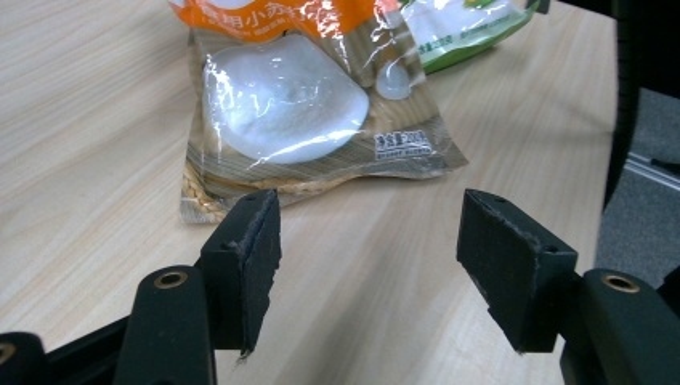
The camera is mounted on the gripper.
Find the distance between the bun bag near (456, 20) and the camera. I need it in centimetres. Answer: 23.4 cm.
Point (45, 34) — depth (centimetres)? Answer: 25.1 cm.
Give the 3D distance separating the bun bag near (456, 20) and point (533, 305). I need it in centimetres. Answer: 21.7 cm.
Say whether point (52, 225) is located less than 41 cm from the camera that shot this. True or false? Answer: True.
